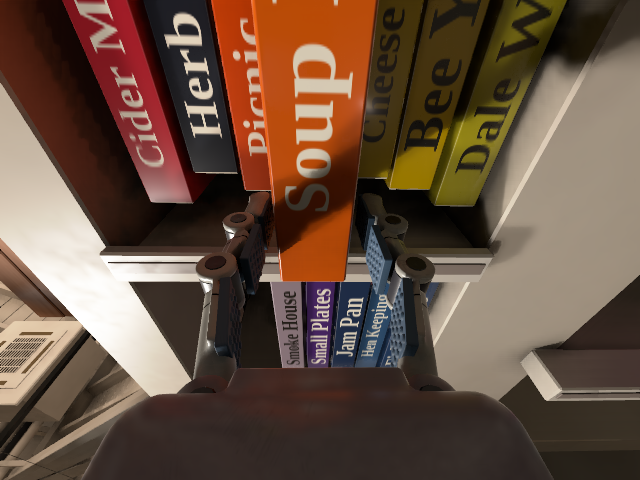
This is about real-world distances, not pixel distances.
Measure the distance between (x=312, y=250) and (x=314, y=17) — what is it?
8.6 centimetres

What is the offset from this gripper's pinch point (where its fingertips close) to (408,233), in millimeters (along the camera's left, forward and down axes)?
(-87, 95, 3)

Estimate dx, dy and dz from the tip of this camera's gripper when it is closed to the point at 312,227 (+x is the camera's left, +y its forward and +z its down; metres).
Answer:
(0.001, -0.026, 0.003)

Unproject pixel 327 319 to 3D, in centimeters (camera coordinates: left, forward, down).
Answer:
(-1.0, 31.3, 10.1)

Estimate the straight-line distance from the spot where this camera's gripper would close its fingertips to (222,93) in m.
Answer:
0.110

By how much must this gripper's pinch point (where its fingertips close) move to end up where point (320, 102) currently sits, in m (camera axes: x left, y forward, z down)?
(-0.002, -0.057, -0.037)

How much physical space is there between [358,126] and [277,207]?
46 mm

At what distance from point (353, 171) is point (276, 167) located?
3.0 centimetres

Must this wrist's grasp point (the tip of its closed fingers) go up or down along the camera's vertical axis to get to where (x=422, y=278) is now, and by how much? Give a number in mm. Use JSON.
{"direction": "down", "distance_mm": 23}

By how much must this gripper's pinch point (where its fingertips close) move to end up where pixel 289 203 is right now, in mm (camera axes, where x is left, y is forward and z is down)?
(11, -34, -7)

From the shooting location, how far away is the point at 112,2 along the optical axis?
0.131m

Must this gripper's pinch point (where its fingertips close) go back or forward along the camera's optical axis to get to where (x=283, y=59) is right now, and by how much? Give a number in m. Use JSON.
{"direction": "back", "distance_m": 0.064}

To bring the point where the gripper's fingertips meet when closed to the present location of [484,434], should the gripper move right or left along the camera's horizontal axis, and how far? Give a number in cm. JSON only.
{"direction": "right", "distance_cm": 3.0}

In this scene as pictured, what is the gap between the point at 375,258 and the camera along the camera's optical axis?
0.371 feet

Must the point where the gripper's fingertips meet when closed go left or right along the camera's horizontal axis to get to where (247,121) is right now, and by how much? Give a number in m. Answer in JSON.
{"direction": "left", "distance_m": 0.047}

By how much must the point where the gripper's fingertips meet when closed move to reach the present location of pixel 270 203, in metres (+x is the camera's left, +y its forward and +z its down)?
(0.026, 0.000, -0.012)

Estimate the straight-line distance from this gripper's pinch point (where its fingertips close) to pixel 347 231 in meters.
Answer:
0.029

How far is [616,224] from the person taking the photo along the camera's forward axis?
0.193m

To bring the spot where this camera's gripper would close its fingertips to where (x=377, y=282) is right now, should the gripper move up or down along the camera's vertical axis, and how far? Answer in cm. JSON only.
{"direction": "down", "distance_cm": 2.8}

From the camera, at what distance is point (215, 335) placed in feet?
0.233
